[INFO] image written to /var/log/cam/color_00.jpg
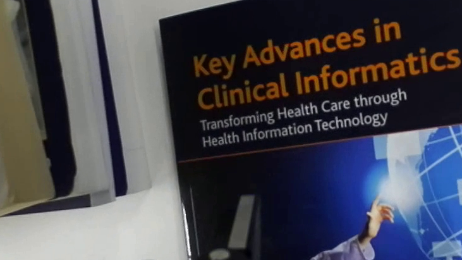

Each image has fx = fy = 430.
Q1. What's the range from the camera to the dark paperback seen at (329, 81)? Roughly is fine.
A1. 20cm

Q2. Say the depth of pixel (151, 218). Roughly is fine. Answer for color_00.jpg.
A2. 25cm

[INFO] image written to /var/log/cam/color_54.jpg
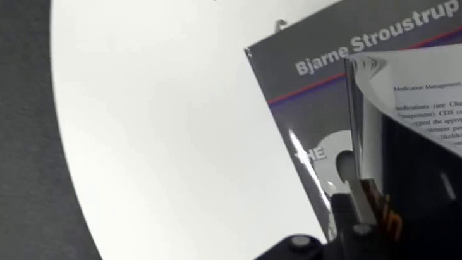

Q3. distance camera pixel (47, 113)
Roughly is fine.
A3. 275cm

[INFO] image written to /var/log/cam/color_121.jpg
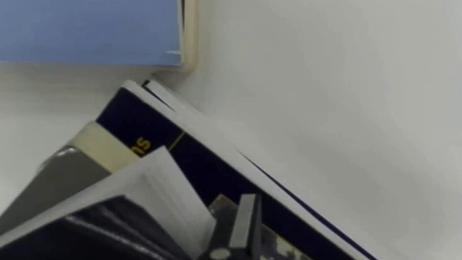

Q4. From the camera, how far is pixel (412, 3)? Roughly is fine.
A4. 23cm

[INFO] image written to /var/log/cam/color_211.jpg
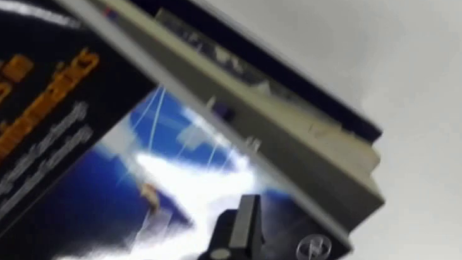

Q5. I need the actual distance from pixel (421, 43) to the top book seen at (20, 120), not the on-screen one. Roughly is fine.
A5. 27cm

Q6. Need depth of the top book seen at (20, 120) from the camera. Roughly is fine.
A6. 18cm

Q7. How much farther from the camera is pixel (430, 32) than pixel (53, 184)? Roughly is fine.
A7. 12cm

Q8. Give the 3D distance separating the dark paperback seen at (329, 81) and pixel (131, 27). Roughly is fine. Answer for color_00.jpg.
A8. 12cm

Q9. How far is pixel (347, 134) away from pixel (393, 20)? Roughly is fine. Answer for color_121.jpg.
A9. 7cm

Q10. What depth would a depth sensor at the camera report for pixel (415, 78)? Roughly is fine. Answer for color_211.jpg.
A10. 33cm

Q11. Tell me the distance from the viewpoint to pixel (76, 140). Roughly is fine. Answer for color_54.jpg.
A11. 76cm

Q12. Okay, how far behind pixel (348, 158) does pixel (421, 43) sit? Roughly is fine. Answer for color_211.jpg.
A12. 6cm

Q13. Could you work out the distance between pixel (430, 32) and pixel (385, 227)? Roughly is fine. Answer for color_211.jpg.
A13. 19cm

